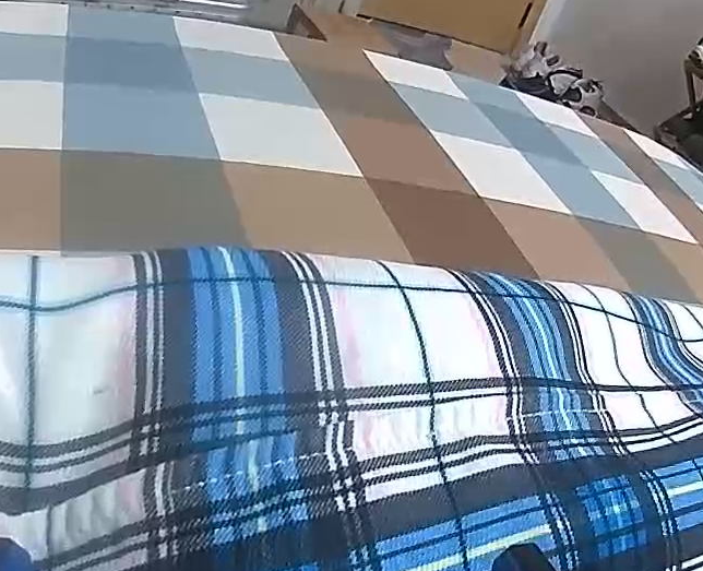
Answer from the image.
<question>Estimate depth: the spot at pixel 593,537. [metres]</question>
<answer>I'd say 0.128 m.</answer>
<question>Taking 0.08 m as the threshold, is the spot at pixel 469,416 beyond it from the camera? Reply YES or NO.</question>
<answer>YES.</answer>
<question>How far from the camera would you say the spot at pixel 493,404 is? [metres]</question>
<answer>Looks like 0.141 m.</answer>
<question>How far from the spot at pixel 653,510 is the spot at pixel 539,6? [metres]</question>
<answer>Estimated: 2.182 m.</answer>
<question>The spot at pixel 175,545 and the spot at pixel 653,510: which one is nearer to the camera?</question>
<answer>The spot at pixel 175,545 is closer.</answer>
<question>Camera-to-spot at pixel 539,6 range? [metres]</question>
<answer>Roughly 2.014 m.</answer>
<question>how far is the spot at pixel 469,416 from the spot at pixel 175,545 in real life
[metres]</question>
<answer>Somewhere around 0.065 m.</answer>
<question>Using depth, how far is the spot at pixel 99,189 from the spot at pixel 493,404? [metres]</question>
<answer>0.137 m or so.</answer>
